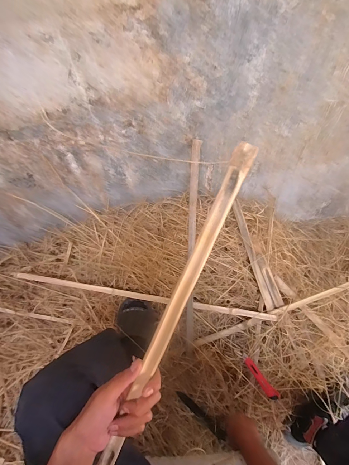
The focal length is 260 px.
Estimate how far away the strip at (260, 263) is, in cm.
89.5
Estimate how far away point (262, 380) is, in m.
0.809
